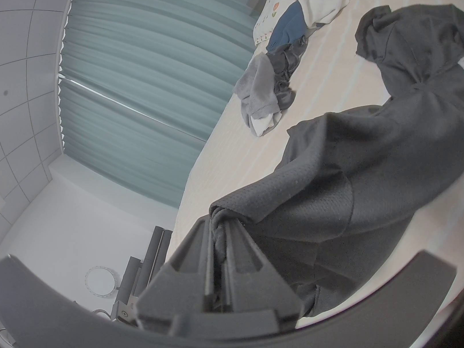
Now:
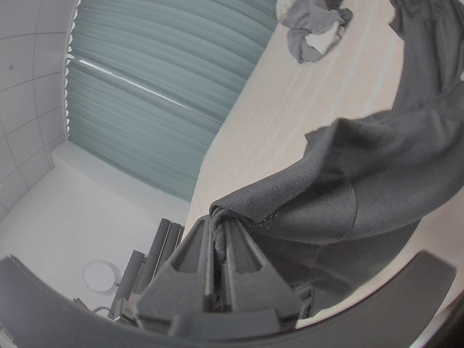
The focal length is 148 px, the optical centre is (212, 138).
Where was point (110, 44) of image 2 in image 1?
[98, 66]
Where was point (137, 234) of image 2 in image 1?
[132, 239]
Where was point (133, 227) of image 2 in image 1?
[129, 234]
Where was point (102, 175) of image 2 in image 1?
[97, 187]
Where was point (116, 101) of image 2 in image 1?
[107, 119]
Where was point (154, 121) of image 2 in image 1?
[144, 138]
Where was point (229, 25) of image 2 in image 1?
[209, 49]
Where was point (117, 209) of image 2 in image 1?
[113, 218]
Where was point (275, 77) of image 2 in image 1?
[237, 126]
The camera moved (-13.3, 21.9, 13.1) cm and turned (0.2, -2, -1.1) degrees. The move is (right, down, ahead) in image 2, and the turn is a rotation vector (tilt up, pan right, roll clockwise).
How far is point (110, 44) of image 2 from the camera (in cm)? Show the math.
Match in image 1: (98, 66)
Lens distortion: too large to triangulate
Estimated depth ~ 142.3 cm
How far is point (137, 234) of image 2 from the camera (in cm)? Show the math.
Match in image 1: (132, 239)
Lens distortion: too large to triangulate
Estimated depth ~ 194.3 cm
